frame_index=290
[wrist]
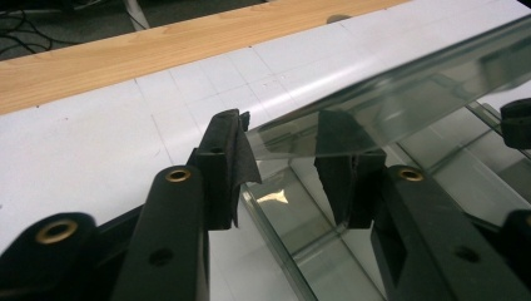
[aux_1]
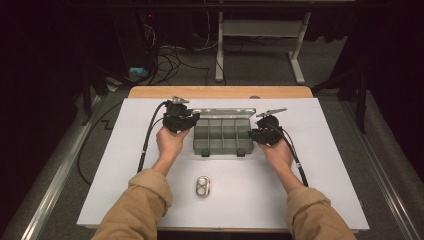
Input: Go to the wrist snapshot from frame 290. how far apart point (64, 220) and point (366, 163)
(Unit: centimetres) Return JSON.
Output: {"value_cm": 8.3}
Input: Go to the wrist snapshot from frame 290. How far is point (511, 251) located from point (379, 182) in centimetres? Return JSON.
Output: {"value_cm": 3.4}
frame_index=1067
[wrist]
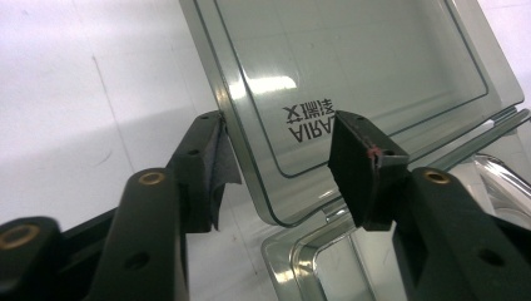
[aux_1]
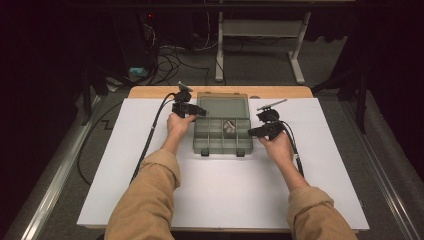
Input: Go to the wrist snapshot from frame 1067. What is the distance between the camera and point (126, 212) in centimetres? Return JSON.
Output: {"value_cm": 6.5}
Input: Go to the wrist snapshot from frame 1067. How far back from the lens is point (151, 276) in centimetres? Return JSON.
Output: {"value_cm": 5.0}
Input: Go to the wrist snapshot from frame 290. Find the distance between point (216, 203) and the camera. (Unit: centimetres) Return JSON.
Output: {"value_cm": 8.7}
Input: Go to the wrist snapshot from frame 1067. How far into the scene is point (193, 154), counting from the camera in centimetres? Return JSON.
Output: {"value_cm": 8.5}
